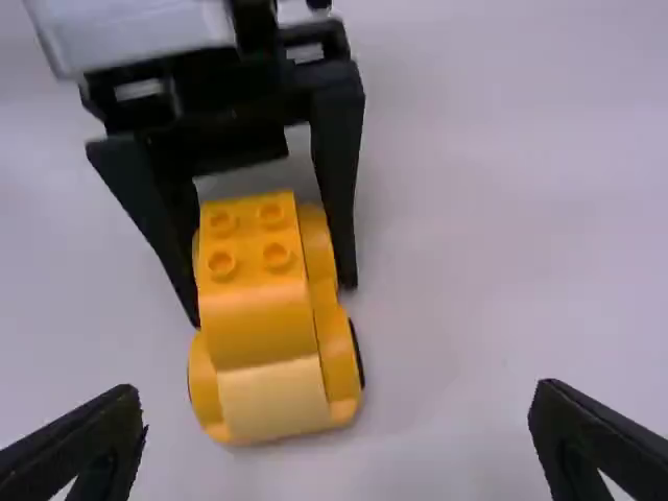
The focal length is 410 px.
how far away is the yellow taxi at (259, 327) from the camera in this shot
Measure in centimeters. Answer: 12.3 cm.
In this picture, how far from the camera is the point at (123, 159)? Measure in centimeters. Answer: 14.4 cm.
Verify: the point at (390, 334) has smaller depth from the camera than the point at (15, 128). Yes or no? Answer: Yes.
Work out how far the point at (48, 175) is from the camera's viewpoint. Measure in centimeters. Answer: 23.7 cm.
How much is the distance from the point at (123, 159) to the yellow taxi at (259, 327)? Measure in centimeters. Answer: 7.9 cm.
